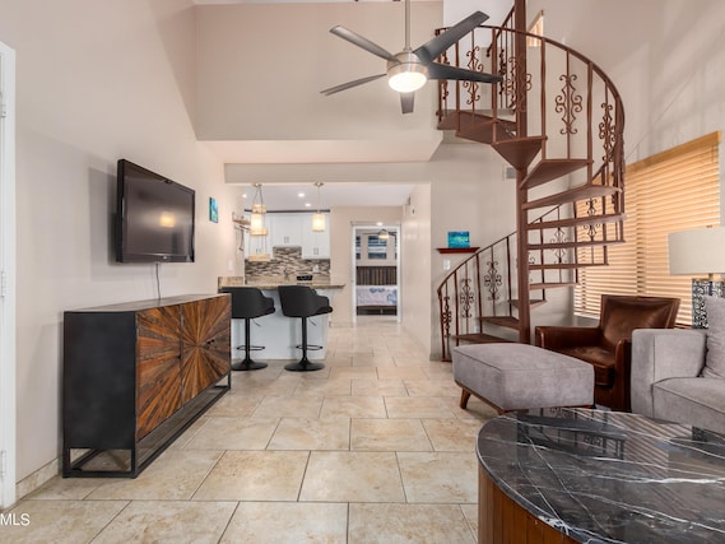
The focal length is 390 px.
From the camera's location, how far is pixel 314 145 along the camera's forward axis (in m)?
4.23

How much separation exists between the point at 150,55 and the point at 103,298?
1970 mm

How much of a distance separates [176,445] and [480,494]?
2.00 m

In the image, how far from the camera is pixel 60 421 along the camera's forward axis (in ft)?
6.75

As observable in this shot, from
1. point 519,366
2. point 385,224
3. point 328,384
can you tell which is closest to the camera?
point 519,366

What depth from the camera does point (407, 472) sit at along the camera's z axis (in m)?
2.12

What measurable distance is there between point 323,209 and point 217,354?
19.1ft

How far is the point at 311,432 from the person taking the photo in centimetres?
265

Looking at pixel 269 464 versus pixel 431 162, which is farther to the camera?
pixel 431 162

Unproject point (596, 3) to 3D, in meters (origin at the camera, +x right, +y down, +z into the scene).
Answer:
(2.41, -2.78, 4.12)

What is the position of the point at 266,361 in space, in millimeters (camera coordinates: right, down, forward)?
(-1186, 1099, 4774)

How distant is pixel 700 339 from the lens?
242 cm

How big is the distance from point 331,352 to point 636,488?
4405mm

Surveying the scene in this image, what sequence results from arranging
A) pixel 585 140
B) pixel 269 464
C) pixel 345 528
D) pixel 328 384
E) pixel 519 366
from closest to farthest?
pixel 345 528 < pixel 269 464 < pixel 519 366 < pixel 328 384 < pixel 585 140

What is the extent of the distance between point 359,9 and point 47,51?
3061mm

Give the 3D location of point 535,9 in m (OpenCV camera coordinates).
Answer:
(2.34, -3.56, 5.39)

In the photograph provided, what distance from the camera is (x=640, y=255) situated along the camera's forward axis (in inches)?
149

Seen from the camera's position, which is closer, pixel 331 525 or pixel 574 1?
pixel 331 525

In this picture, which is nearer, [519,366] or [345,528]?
[345,528]

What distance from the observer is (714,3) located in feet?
9.44

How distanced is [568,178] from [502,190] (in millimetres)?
754

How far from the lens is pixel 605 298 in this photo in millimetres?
3628

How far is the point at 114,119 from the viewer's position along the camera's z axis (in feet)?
8.37
